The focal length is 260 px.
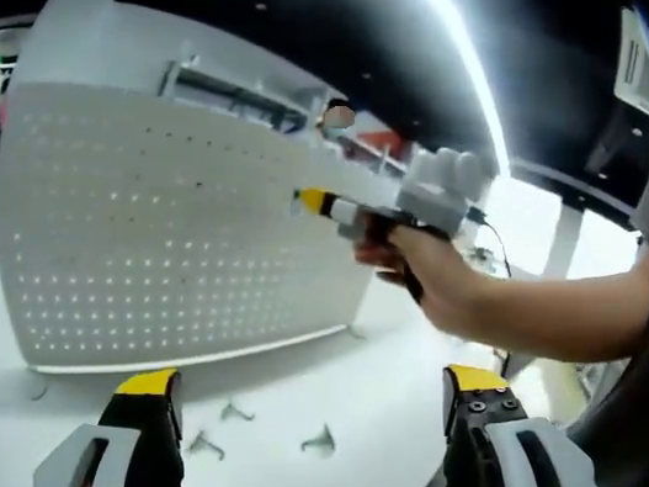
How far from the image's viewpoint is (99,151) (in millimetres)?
183

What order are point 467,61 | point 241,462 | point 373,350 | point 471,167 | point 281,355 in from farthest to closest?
point 467,61 > point 373,350 > point 281,355 > point 241,462 > point 471,167

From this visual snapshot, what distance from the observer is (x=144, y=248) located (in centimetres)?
25.7

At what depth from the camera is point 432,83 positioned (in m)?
2.692

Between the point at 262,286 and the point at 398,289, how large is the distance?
81.5 centimetres

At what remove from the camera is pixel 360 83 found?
10.079 feet

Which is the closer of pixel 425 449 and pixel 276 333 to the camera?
pixel 425 449

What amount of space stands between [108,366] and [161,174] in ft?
0.943

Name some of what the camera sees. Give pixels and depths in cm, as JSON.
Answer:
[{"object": "white counter", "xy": [378, 405], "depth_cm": 39.0}, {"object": "mounting plate", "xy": [170, 232], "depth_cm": 27.6}]

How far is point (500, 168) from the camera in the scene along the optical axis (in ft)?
12.639

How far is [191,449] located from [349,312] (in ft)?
1.563

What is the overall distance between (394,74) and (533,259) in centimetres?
394.3

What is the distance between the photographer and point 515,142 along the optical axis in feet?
10.344

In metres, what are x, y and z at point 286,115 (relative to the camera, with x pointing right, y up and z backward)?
(-0.442, 1.549, -2.873)

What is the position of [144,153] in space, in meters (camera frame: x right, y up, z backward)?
(-0.193, 0.100, -0.223)

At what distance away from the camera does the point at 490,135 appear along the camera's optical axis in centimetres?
339.7

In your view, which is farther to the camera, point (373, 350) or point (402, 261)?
point (373, 350)

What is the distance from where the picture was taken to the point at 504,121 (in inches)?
110.04
